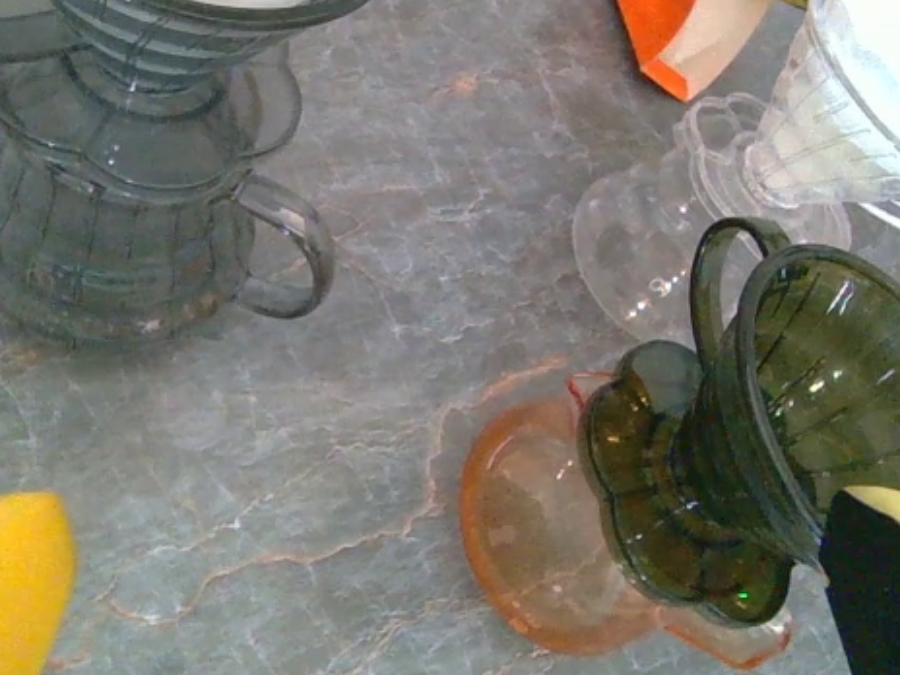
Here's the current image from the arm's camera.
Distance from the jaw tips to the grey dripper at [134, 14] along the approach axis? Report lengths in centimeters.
roughly 9.8 centimeters

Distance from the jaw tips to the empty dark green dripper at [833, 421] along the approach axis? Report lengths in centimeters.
roughly 13.6 centimeters

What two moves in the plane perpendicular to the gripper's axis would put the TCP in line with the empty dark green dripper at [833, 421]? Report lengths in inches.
5.1 inches to the right / 3.6 inches down

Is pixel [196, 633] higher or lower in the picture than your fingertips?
lower

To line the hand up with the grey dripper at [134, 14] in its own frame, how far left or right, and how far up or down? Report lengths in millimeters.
67 millimeters to the left / 46 millimeters up

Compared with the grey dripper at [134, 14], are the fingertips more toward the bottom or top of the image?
bottom

